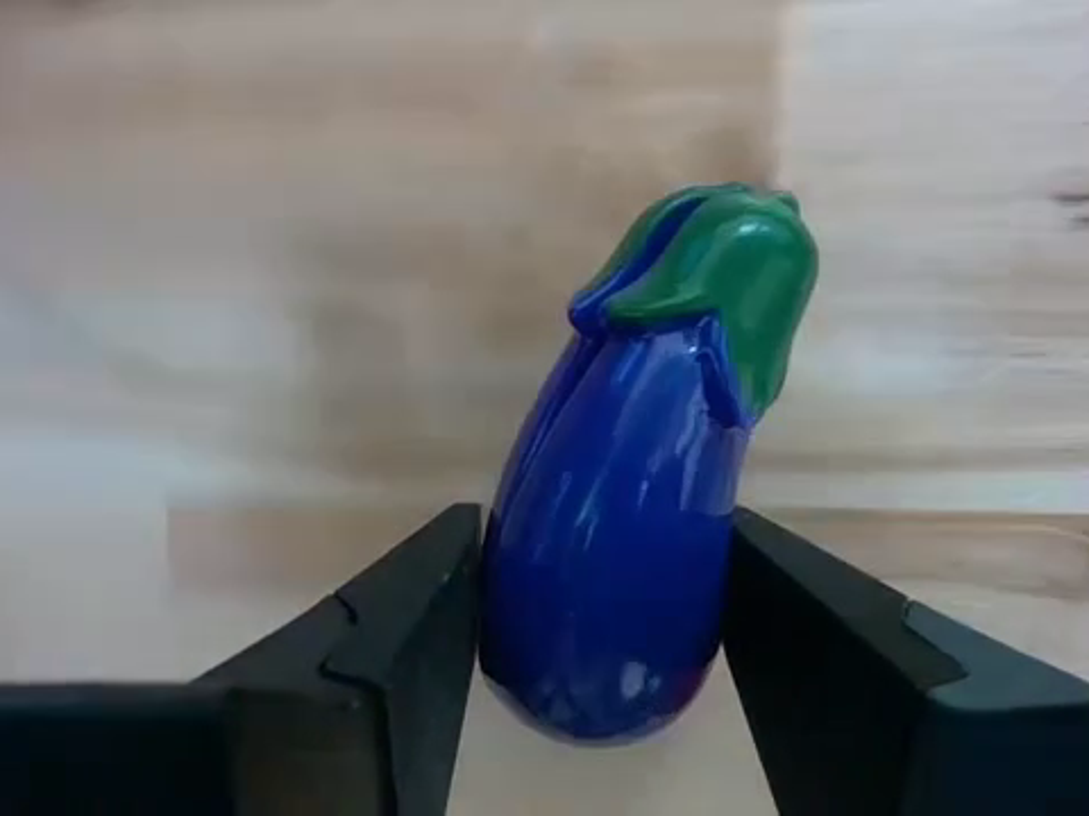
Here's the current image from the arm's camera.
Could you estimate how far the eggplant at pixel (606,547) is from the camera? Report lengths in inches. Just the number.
3.3
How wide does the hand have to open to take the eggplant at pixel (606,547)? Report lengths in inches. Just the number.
1.0
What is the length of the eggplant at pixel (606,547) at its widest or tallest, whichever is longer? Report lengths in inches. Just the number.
2.7
